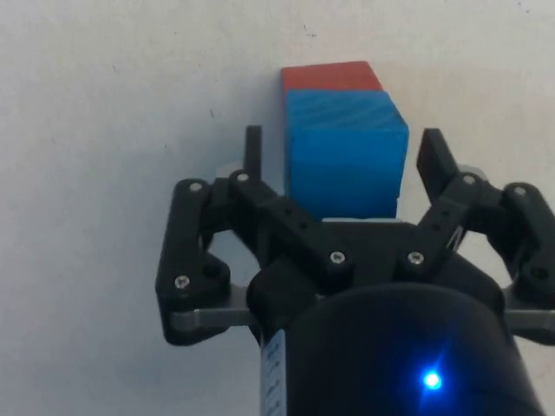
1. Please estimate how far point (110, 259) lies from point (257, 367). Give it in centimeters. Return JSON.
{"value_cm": 14.8}
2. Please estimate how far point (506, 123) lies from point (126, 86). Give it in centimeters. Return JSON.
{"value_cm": 22.7}
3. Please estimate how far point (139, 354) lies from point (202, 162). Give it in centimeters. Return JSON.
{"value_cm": 17.6}
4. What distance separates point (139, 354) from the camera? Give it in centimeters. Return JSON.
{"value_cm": 41.4}
